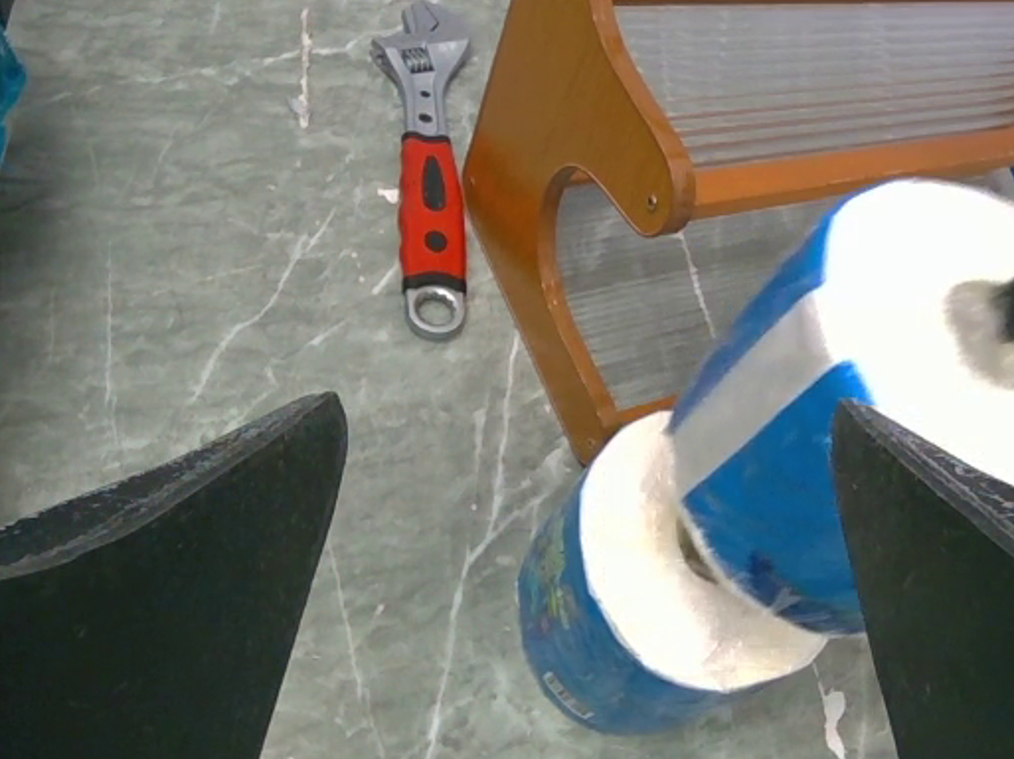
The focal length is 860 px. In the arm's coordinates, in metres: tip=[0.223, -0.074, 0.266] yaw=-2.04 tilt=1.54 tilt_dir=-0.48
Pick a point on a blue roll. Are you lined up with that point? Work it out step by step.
Blue roll: at (647, 645)
Where the gripper would land if it went straight down: (387, 719)
Gap right in the picture ≈ 0.073 m
Gap up in the picture ≈ 0.009 m
Picture right, in the arm's axes = (cos(yaw), sin(yaw)) = (cos(-2.04), sin(-2.04)) = (-0.452, -0.892)
Picture up, in the arm's axes = (-sin(yaw), cos(yaw)) = (0.892, -0.452)
Move = gap right × picture right + gap up × picture up = 0.073 × (-0.452, -0.892) + 0.009 × (0.892, -0.452) = (-0.025, -0.069) m
New position = tip + move = (0.223, -0.074) + (-0.025, -0.069) = (0.198, -0.143) m
Length of the move = √((-0.025)² + (-0.069)²) = 0.073 m
Lined up (within 0.02 m)? 0.073 ≥ 0.02, so no
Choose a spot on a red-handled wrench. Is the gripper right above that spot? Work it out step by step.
Red-handled wrench: at (420, 54)
Where the gripper would land if it went straight down: (387, 719)
Gap right in the picture ≈ -0.047 m (measured in the arm's xy plane; from this camera angle, the point appears right of the landing spot)
Gap up in the picture ≈ 0.380 m
Picture right, in the arm's axes = (cos(yaw), sin(yaw)) = (cos(-2.04), sin(-2.04)) = (-0.452, -0.892)
Picture up, in the arm's axes = (-sin(yaw), cos(yaw)) = (0.892, -0.452)
Move = gap right × picture right + gap up × picture up = -0.047 × (-0.452, -0.892) + 0.380 × (0.892, -0.452) = (0.360, -0.130) m
New position = tip + move = (0.223, -0.074) + (0.360, -0.130) = (0.583, -0.204) m
Length of the move = √(0.360² + (-0.130)²) = 0.383 m
Lined up (within 0.02 m)? 0.383 ≥ 0.02, so no
